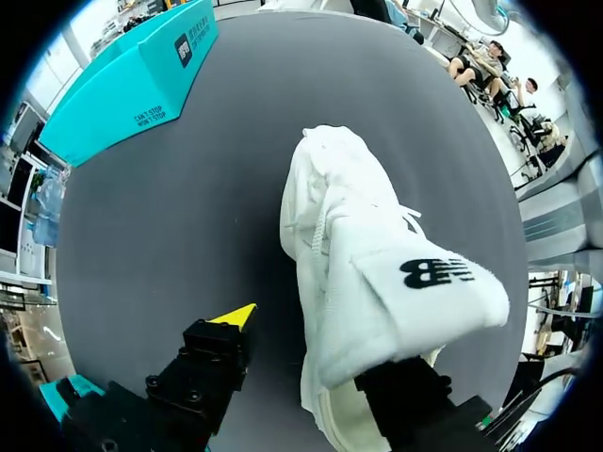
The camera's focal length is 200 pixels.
Question: In terms of distance from the camera, does the point at (423, 205) exceed the point at (203, 315)?
Answer: yes

Question: What's the range from the camera to the point at (145, 194)? [m]
Answer: 0.187 meters

Question: Depth-wise, which is further back, the point at (216, 310) or the point at (460, 194)?
Answer: the point at (460, 194)

